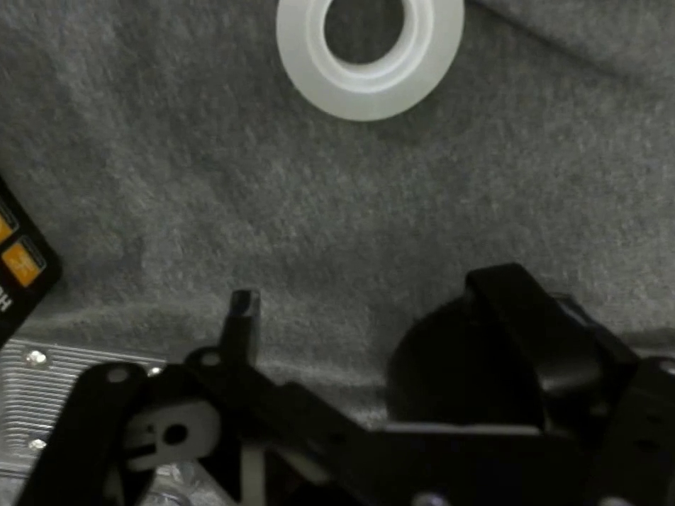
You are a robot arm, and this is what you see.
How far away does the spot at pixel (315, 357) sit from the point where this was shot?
23.4cm
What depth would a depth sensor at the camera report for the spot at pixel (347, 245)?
21.0cm
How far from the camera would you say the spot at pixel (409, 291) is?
22.2cm
